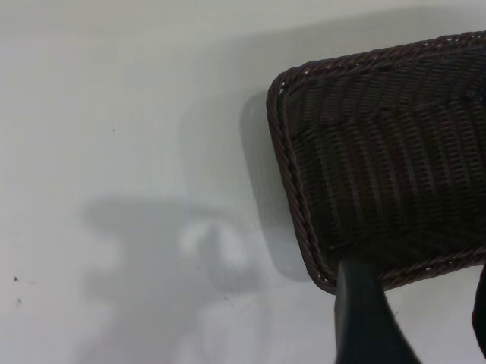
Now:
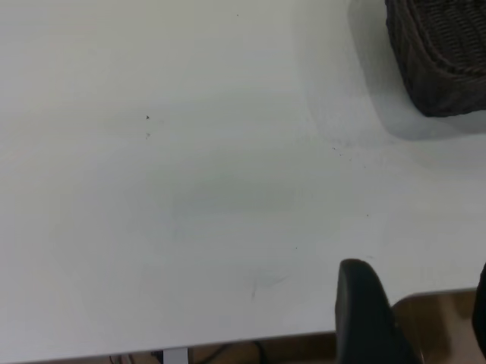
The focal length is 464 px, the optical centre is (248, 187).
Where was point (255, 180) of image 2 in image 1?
[145, 346]
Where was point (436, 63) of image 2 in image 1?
[323, 271]
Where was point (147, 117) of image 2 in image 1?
[15, 279]
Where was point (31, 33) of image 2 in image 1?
out of view
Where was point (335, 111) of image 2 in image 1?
[227, 253]
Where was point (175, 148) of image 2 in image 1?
[52, 314]
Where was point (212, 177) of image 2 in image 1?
[97, 346]
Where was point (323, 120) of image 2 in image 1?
[215, 265]
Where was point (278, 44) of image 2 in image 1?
[163, 167]
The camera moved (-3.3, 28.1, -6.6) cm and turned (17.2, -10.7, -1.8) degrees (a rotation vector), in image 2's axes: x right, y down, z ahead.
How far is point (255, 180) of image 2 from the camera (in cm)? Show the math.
Same point in image 1: (145, 346)
Lens distortion: small
With the camera's turn undone = (145, 346) rotated by (-17.2, 10.7, 1.8) degrees = (216, 516)
Disparity in y = 516 - 180 = 336 px
Pixels from centre = 516 - 187 = 329 px
Depth = (focal length × move down - pixels from centre × move ahead) / disparity = (464 × 28.1 - 329 × (-6.6)) / 336 = (13038.4 - (-2171.4)) / 336 = 15209.8 / 336 = 45.3 cm
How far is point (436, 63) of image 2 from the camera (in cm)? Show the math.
Same point in image 1: (323, 271)
Lens distortion: small
With the camera's turn undone = (323, 271) rotated by (-17.2, 10.7, 1.8) degrees = (425, 442)
Disparity in y = 442 - 63 = 379 px
Pixels from centre = 442 - 187 = 255 px
Depth = (focal length × move down - pixels from centre × move ahead) / disparity = (464 × 28.1 - 255 × (-6.6)) / 379 = (13038.4 - (-1683)) / 379 = 14721.4 / 379 = 38.8 cm
